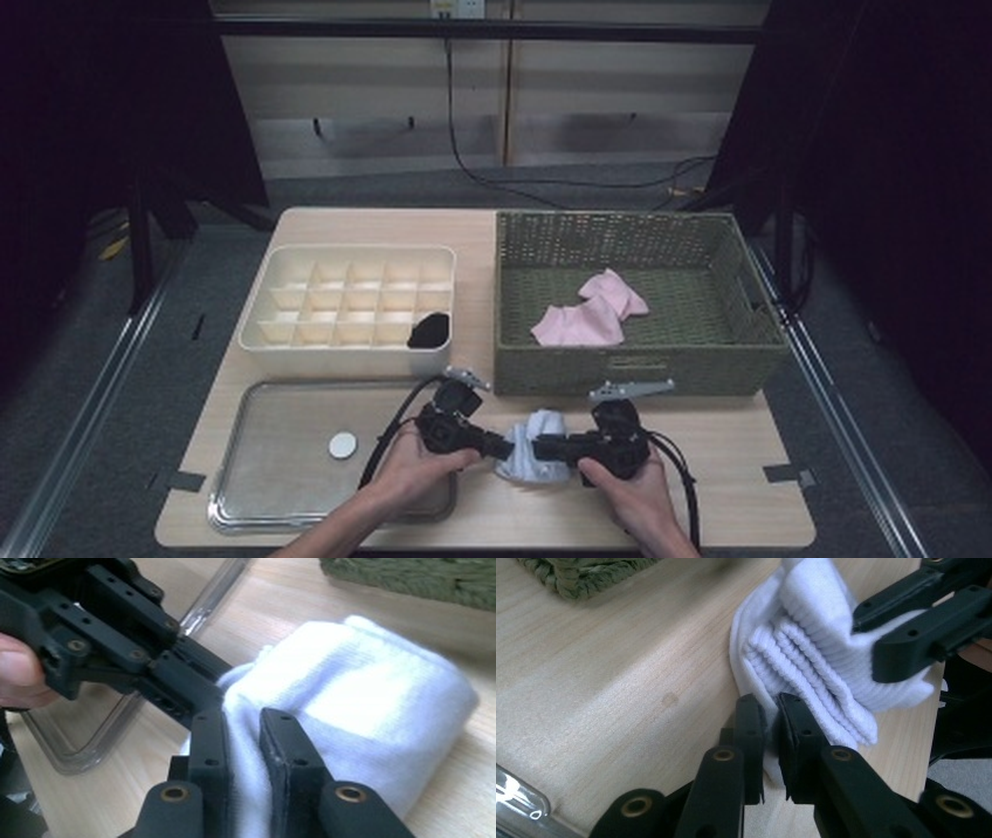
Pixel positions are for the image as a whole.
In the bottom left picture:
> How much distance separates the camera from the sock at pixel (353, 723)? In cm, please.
approx. 8.7 cm
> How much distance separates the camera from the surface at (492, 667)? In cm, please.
approx. 12.6 cm
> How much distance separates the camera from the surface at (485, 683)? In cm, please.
approx. 12.4 cm
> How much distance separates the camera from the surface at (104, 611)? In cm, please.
approx. 16.0 cm
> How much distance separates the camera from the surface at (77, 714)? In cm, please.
approx. 22.7 cm
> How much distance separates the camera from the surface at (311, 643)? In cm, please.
approx. 9.6 cm
